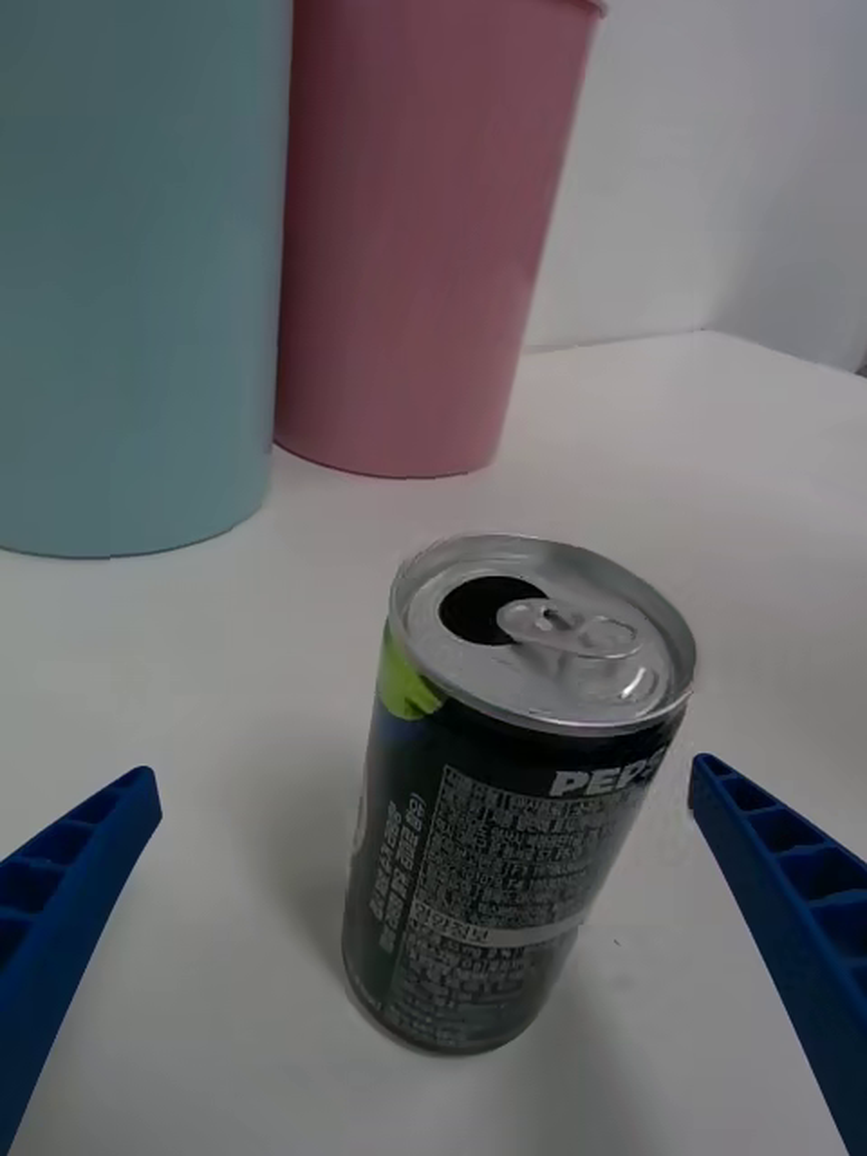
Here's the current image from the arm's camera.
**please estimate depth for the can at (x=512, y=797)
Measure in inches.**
4.3

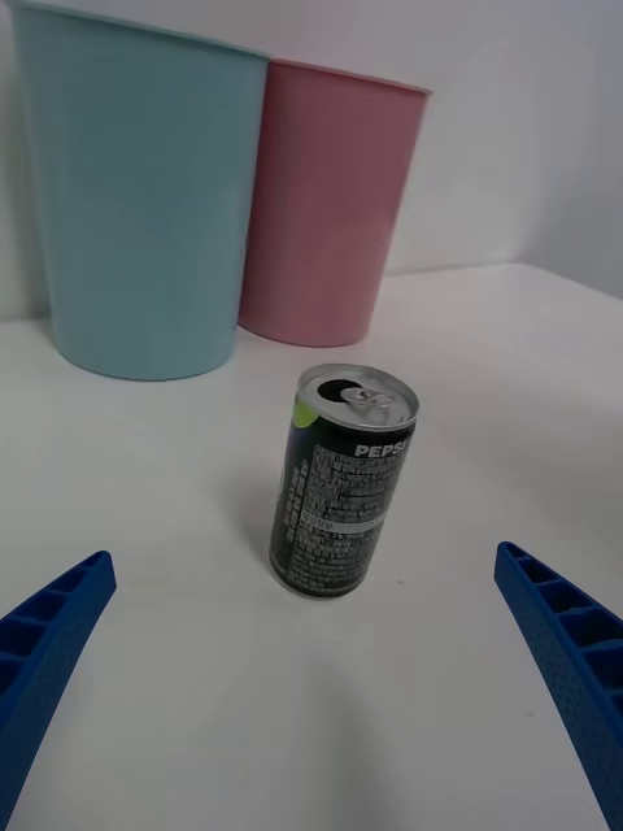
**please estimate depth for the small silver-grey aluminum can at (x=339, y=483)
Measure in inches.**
8.2

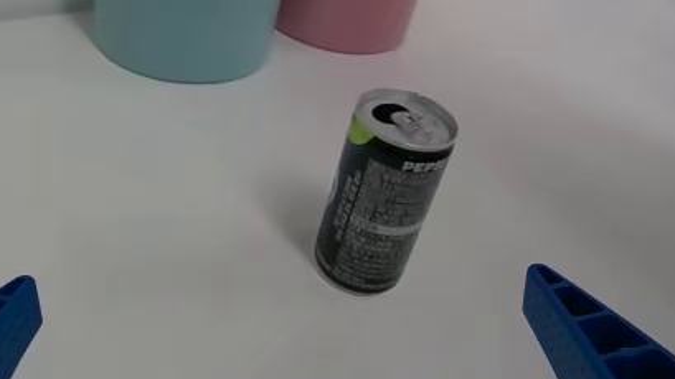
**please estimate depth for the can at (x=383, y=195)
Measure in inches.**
12.5

